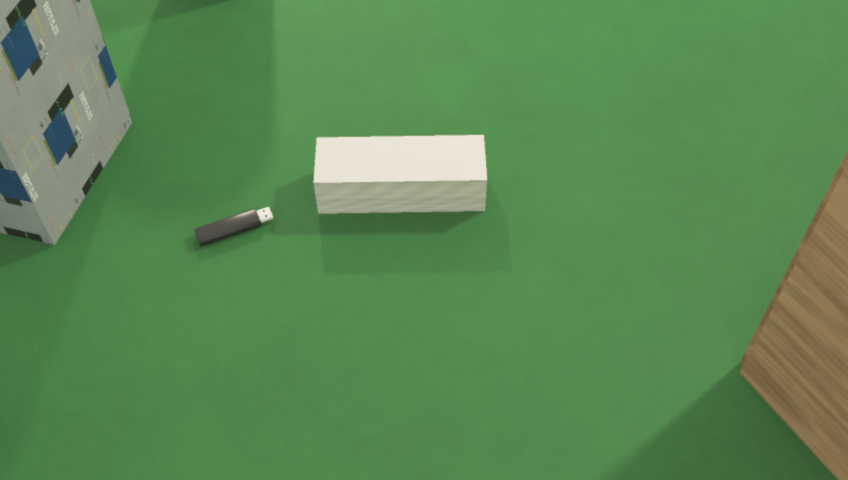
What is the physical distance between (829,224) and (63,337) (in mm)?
341

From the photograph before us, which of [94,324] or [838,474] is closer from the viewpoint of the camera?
[838,474]

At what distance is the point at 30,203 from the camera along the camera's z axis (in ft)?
1.518

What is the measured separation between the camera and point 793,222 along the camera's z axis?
1.626ft

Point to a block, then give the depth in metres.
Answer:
(400, 174), 0.484 metres

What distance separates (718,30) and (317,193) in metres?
0.275

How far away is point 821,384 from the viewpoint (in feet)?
1.288

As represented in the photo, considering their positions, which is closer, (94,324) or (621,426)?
(621,426)

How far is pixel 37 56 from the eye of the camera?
0.441 m

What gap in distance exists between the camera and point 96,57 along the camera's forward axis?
490mm

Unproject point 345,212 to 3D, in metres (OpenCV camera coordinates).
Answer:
(-0.041, -0.014, 0.501)

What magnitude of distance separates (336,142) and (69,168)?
136 millimetres

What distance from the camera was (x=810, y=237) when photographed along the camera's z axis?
36.0cm

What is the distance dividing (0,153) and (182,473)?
6.58 inches

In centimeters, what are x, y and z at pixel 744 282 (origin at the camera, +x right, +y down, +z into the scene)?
(15.8, 2.1, 47.3)

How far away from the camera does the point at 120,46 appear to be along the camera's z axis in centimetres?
58.1

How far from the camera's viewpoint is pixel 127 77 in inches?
22.23

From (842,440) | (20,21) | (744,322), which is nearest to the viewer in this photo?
(842,440)
